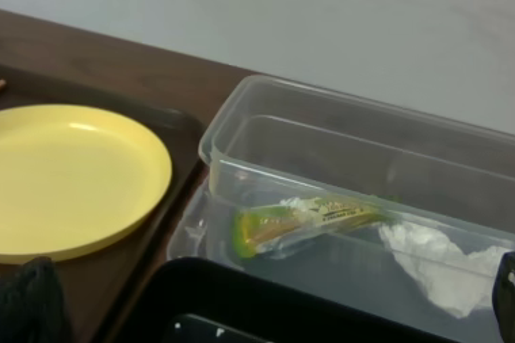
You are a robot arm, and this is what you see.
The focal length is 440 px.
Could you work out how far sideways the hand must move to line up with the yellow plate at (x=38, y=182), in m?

0.183 meters to the left

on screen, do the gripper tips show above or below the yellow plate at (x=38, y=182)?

below

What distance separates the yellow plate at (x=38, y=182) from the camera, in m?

0.345 meters

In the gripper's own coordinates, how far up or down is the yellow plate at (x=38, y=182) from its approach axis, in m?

0.107 meters down

